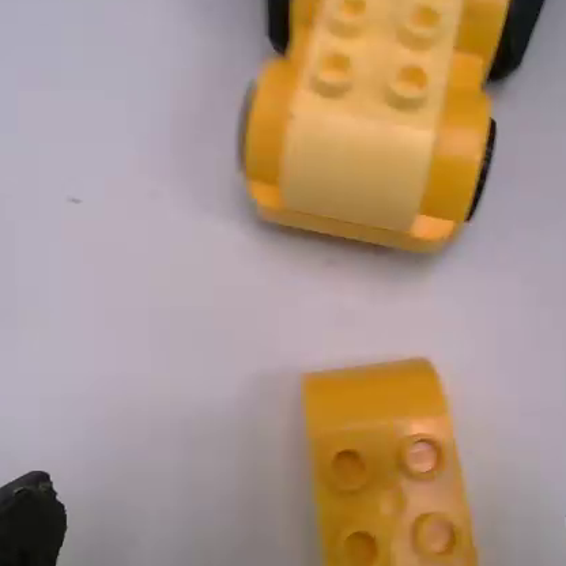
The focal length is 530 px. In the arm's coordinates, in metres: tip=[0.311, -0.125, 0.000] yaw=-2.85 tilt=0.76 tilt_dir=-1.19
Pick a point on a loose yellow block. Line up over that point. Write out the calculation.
Loose yellow block: at (392, 497)
Going straight down, the gripper lands at: (322, 501)
Error right in the image ~ 0.015 m
Error up in the image ~ 0.001 m
Image right, in the arm's axes = (cos(yaw), sin(yaw)) = (cos(-2.85), sin(-2.85)) = (-0.958, -0.287)
Image up, in the arm's axes = (-sin(yaw), cos(yaw)) = (0.287, -0.958)
Move = error right * image right + error up * image up = 0.015 * (-0.958, -0.287) + 0.001 * (0.287, -0.958) = (-0.014, -0.005) m
Goal = tip + move = (0.311, -0.125) + (-0.014, -0.005) = (0.297, -0.130) m
Distance to move = sqrt((-0.014)**2 + (-0.005)**2) = 0.015 m
Already lined up (within 0.02 m)? 0.015 < 0.02, so yes
